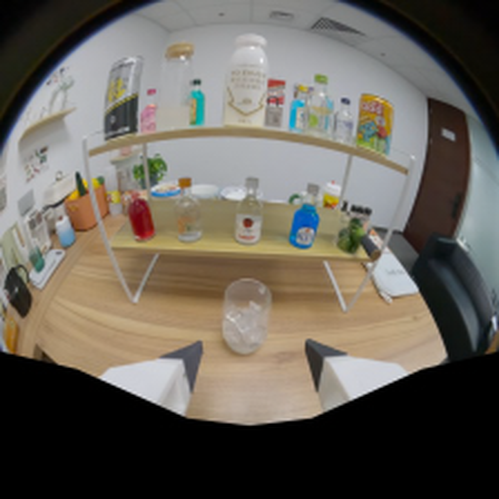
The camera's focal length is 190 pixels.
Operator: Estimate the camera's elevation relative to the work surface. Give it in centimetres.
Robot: 33.1
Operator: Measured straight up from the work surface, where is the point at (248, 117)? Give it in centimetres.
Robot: 34.1
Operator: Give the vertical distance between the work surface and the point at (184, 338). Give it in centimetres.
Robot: 0.0
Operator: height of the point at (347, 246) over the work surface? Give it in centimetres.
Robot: 17.1
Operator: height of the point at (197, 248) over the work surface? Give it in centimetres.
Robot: 15.9
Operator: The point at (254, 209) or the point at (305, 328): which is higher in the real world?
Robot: point at (254, 209)
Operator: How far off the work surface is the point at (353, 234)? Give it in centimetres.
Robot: 19.4
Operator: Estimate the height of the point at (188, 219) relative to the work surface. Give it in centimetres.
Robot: 20.1
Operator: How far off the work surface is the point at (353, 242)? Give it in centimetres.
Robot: 18.2
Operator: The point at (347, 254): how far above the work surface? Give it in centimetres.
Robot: 15.9
